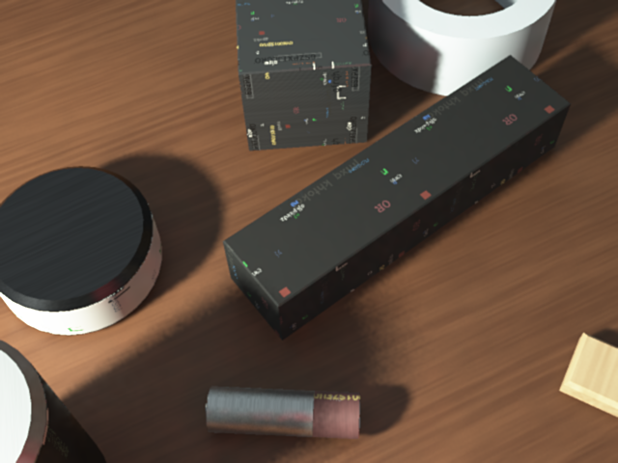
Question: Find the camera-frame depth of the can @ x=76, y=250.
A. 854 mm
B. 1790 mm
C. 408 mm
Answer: C

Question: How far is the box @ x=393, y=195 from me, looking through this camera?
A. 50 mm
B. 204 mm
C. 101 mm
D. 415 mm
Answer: D

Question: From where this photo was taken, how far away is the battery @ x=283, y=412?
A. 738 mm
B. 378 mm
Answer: B

